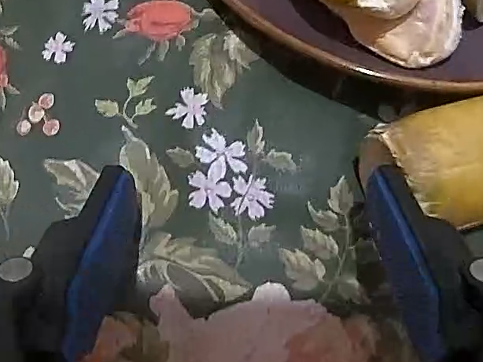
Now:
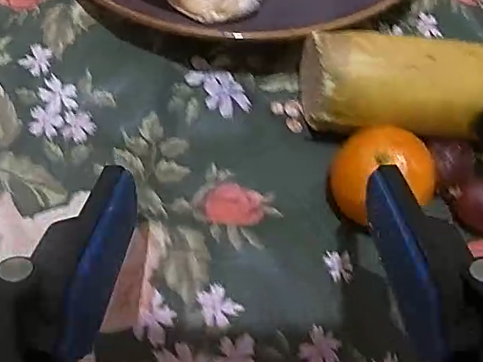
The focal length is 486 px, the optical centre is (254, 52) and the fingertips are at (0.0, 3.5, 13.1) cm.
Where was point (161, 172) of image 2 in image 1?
[359, 252]
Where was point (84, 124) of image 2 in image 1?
[259, 195]
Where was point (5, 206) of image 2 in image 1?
[169, 305]
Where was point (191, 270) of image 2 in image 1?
out of view
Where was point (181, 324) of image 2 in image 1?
out of view
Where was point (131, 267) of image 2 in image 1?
out of view
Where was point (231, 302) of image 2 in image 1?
out of view
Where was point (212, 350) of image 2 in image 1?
out of view
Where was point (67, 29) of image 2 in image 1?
[223, 67]
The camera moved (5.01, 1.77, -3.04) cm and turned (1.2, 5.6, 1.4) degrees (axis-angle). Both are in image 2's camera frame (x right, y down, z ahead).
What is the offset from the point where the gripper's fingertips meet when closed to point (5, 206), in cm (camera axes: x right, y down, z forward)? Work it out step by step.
In image 1: (169, 305)
Lens distortion: noticeable, but triangulation still works here
With the camera's turn undone = (169, 305) rotated by (-1.2, -5.6, -1.4) degrees = (124, 326)
Shift in y = 326 - 206 = 120 px
Pixels from centre = 326 - 52 = 274 px
Depth = (focal length * move down - pixels from centre * move ahead) / shift = (486 * 1.77 - 274 * (-3.04)) / 120 = (860.22 - (-832.96)) / 120 = 1693.18 / 120 = 14.1 cm
Right of the camera ≈ -8.3 cm
Down from the camera ≈ 5.2 cm
Offset = (right, down, depth) - fingertips = (-8.3, 5.2, 14.1) - (0.0, 3.5, 13.1) = (-8.3, 1.7, 1.0) cm
Between the fingers? no
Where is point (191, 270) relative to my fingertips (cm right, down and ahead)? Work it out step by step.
In image 1: out of view, so can't triangulate
Depth ≈ 13.5 cm
Right of the camera ≈ -1.9 cm
Down from the camera ≈ 6.6 cm
Offset = (right, down, depth) - fingertips = (-1.9, 6.6, 13.5) - (0.0, 3.5, 13.1) = (-1.9, 3.1, 0.4) cm
Between the fingers? no
